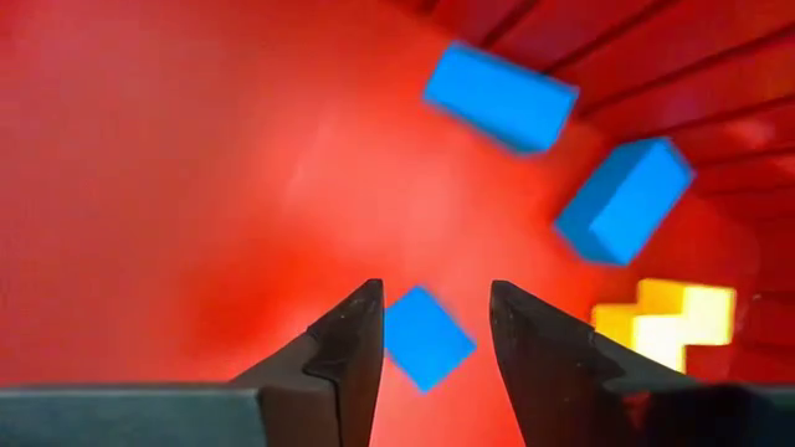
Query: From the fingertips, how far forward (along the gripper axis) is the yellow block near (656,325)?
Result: approximately 2.9 in
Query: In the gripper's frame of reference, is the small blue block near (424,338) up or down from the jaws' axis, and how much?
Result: 2.0 in down
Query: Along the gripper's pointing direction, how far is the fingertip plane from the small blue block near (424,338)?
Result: approximately 2.0 in
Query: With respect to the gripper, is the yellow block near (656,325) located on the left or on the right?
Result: right
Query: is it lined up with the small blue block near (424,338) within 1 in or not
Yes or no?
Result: no
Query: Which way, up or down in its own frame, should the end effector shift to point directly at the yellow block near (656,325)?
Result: down
